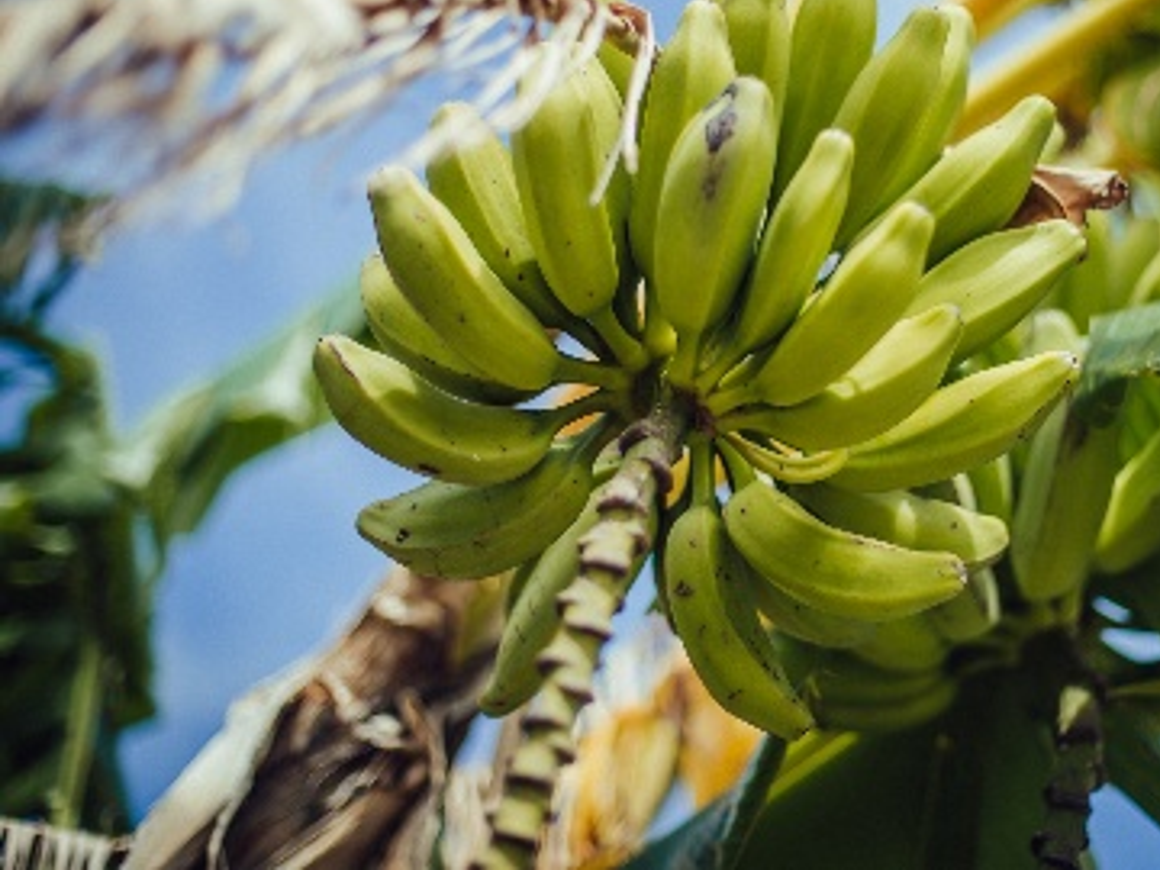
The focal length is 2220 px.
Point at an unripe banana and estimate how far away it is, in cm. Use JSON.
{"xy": [713, 214], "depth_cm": 94.4}
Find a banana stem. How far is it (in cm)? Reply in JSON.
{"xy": [588, 620], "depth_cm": 82.1}
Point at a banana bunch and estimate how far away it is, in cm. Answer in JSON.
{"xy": [720, 343], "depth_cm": 99.9}
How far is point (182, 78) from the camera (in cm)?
85.9
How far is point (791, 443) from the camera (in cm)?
100.1
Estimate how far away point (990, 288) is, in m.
1.034
